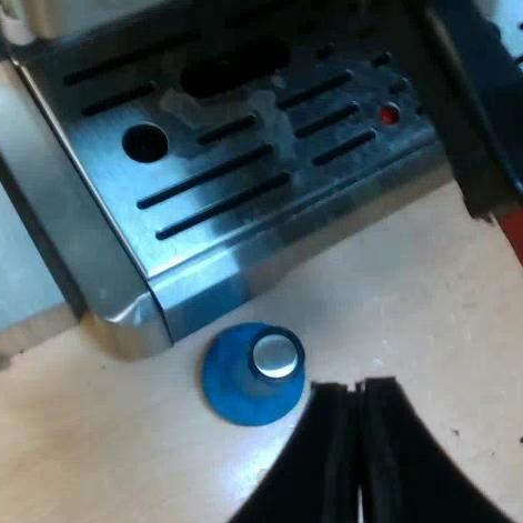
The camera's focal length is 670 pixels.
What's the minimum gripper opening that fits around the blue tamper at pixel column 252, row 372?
Around 51 mm
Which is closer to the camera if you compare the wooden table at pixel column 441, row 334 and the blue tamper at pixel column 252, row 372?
The blue tamper
